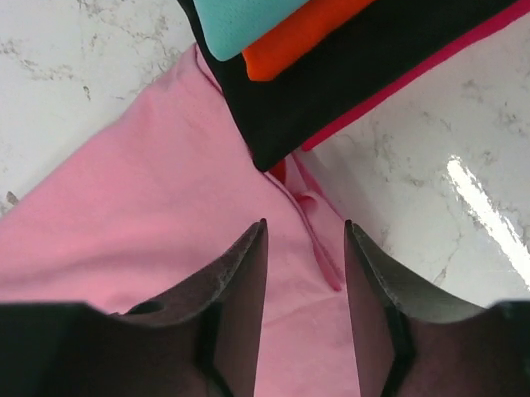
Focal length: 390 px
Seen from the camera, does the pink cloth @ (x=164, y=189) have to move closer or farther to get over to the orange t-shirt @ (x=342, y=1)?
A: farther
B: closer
B
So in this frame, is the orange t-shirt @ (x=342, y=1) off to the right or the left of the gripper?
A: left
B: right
B
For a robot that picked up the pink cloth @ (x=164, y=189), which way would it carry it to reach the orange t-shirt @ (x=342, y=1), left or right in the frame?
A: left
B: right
B
